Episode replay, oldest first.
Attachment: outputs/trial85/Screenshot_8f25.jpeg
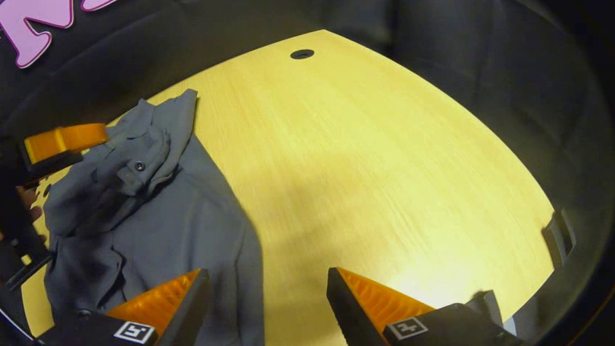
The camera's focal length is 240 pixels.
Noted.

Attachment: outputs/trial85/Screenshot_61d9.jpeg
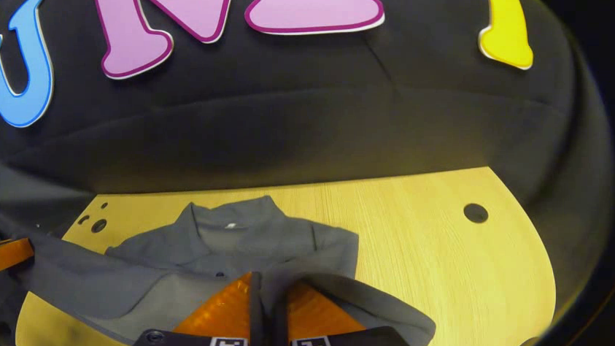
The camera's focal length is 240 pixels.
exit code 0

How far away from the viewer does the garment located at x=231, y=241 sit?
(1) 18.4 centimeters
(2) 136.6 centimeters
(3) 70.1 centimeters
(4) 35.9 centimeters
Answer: (4)
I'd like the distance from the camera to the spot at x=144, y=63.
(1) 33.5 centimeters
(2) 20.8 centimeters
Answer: (2)
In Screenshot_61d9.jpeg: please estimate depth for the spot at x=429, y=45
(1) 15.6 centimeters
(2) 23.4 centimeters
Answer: (2)
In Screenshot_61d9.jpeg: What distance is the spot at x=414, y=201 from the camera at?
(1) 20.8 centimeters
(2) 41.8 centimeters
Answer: (2)
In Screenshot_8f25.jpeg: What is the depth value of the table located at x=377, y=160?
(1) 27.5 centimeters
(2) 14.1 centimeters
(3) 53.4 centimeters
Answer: (1)
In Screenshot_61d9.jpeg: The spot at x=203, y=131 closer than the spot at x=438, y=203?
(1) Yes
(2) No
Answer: (1)
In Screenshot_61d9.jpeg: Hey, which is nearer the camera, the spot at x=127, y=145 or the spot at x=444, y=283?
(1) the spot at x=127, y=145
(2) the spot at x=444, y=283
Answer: (2)
